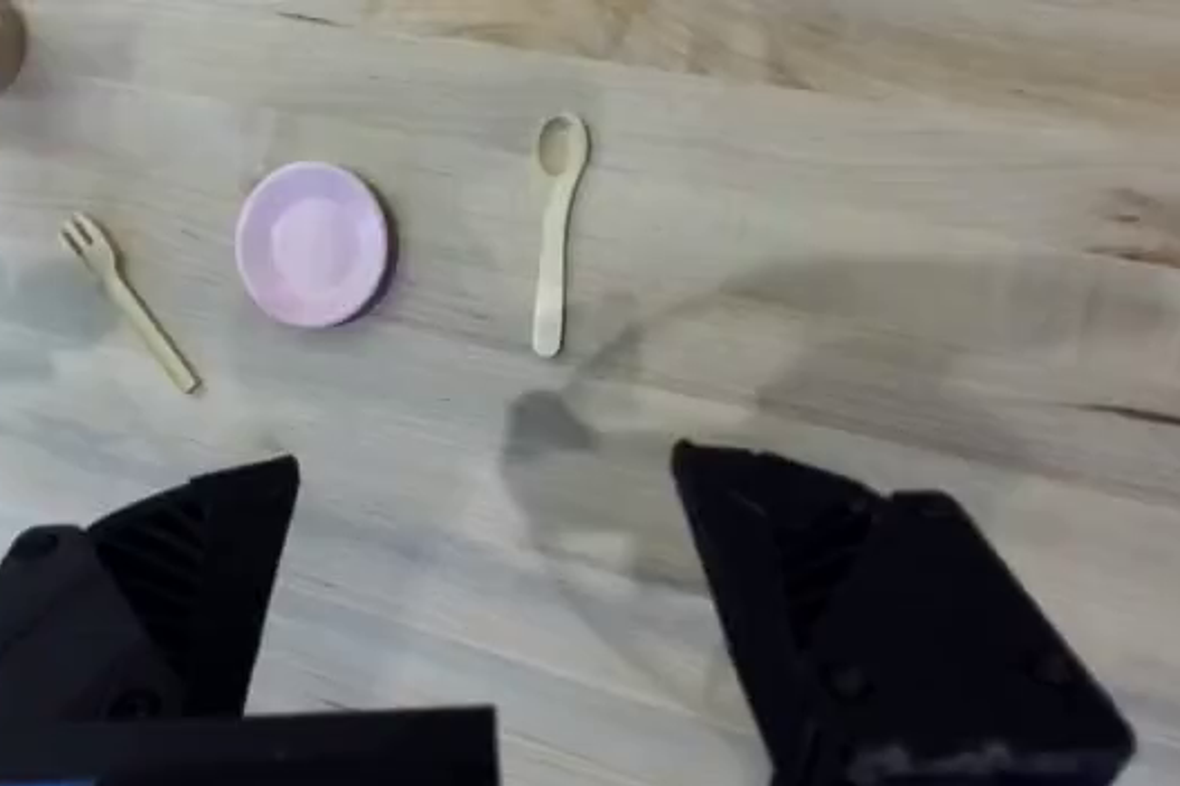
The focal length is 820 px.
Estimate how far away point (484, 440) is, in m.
0.393
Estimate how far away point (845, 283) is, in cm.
34.7
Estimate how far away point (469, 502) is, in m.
0.398
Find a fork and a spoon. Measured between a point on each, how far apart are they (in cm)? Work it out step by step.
Fork: pixel (88, 242), depth ~ 43.8 cm
Spoon: pixel (565, 144), depth ~ 37.0 cm
Difference in the image plane ~ 25.0 cm
Depth difference = 43.8 - 37.0 = 6.8 cm
Distance = sqrt(difference in the image plane**2 + depth difference**2) = sqrt(25.0**2 + 6.8**2) = 25.9 cm
